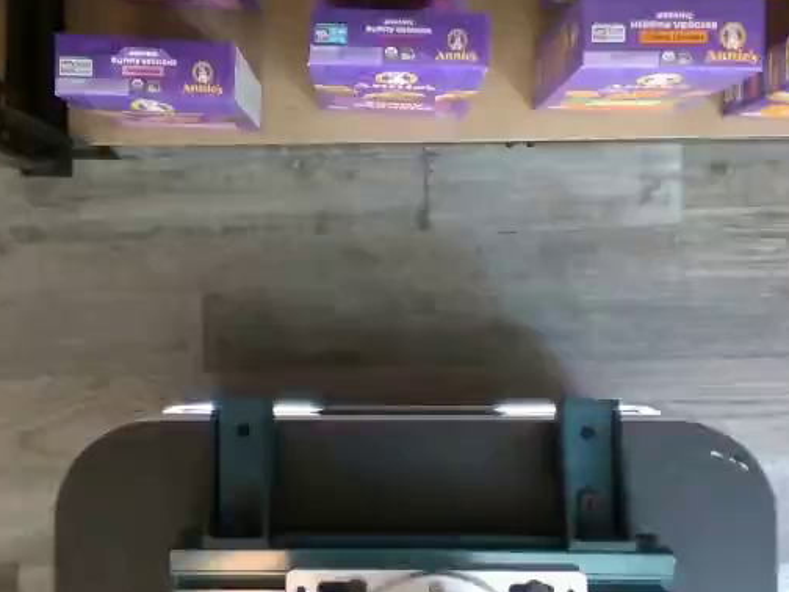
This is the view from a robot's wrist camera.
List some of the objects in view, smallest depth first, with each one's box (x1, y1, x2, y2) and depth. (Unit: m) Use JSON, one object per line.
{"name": "purple Annie's box", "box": [308, 8, 490, 117], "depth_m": 0.732}
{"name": "purple Annie's box", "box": [55, 34, 261, 128], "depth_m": 0.737}

